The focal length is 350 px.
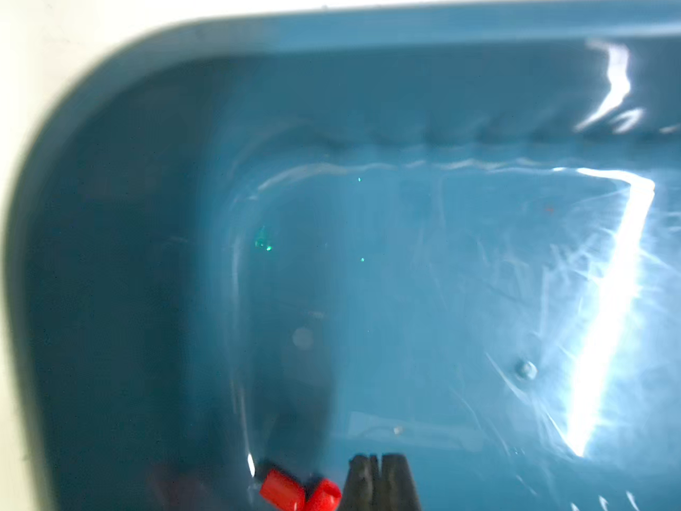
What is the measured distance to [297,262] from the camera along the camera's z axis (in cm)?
12.5

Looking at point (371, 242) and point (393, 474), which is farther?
point (371, 242)

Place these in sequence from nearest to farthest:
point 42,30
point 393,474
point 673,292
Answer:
point 393,474 < point 673,292 < point 42,30

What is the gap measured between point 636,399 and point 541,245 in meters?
0.064

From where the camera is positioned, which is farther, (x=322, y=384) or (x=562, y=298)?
(x=322, y=384)

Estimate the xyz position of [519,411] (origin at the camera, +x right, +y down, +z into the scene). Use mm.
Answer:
(65, 53, 120)

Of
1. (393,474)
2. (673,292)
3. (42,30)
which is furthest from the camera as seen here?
(42,30)

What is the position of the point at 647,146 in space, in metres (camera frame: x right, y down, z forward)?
(0.090, -0.030, 0.095)

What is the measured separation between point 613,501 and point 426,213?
0.123 m

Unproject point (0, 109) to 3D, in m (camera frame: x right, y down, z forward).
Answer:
(-0.119, -0.048, 0.142)

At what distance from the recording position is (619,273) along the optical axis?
0.344ft

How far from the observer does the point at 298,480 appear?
132mm

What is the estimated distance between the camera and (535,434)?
120 millimetres

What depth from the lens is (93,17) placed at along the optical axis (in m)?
0.130

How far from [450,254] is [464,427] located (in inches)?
2.42

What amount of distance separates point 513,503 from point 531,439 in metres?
0.027

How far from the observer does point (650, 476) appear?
0.114m

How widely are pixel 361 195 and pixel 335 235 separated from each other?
15 millimetres

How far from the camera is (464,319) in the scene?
117mm

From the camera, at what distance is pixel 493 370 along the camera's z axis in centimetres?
11.9

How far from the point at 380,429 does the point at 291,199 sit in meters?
0.085

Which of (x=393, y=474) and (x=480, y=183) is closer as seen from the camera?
(x=393, y=474)

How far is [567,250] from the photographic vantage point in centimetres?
10.6
